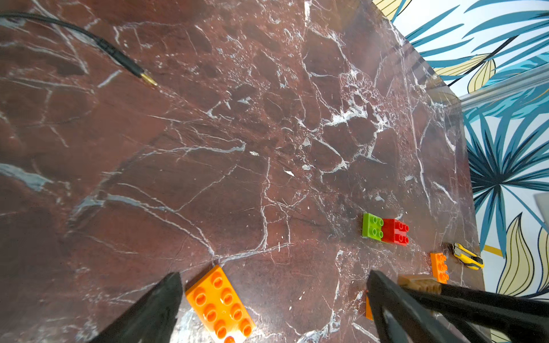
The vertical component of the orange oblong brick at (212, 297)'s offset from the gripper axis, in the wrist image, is 7 centimeters down.
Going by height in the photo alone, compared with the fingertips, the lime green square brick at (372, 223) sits higher.
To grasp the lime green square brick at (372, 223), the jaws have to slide right.
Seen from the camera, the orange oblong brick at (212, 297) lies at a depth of 16 centimeters.
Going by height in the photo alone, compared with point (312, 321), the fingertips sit higher.
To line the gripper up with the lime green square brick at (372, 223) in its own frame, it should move 14 centimeters right and 10 centimeters down.
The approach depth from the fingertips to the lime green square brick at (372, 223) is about 16 centimeters.
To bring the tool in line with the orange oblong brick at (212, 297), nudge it left.
